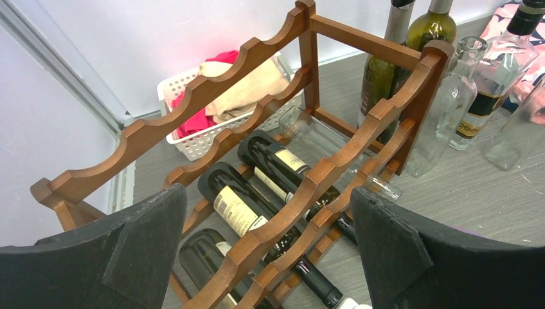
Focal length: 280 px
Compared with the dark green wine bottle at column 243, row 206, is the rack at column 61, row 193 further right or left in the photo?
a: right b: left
b
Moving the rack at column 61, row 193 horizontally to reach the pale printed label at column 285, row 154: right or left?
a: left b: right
b
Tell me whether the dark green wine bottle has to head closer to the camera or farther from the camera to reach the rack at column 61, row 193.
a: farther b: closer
b
